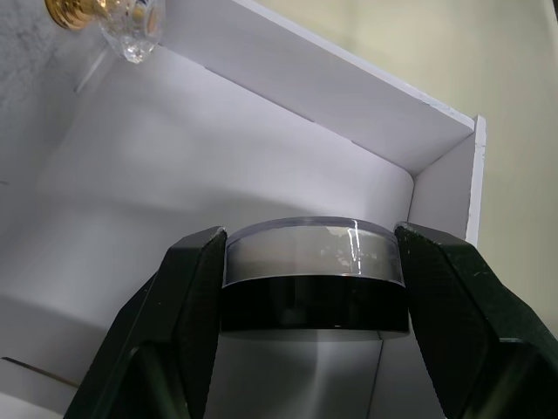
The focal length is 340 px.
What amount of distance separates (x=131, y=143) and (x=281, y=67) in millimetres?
69

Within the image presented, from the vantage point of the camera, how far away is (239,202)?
14.3 cm

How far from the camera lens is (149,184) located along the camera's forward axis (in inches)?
5.37

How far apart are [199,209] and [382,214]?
8.1 cm

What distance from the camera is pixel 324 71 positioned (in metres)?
0.137

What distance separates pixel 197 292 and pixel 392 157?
0.126m

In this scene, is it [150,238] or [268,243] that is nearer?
[268,243]

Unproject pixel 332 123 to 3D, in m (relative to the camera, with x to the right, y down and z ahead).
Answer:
(0.025, -0.040, 0.159)

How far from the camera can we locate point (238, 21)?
0.130m

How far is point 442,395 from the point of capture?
6.8 centimetres

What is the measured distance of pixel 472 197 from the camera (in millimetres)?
121

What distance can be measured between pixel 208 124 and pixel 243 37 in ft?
0.129

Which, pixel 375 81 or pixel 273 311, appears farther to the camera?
pixel 375 81

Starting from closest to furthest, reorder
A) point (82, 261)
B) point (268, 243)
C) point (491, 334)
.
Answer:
1. point (491, 334)
2. point (268, 243)
3. point (82, 261)

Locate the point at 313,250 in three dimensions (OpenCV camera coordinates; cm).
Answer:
(0.8, 0.9, 7.7)

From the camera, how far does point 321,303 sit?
72mm

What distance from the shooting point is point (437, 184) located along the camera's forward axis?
0.145m

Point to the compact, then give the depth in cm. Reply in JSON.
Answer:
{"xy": [313, 275], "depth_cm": 7.4}
